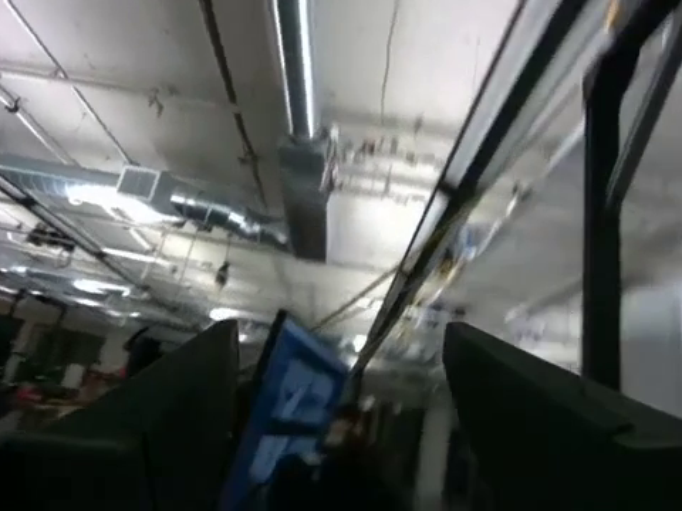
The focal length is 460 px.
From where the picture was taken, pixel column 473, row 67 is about 1.63 meters away.
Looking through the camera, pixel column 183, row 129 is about 2.23 meters away.
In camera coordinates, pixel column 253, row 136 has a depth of 2.19 meters.
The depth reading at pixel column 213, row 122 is 2.14 meters.
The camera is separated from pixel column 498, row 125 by 1.16 meters.
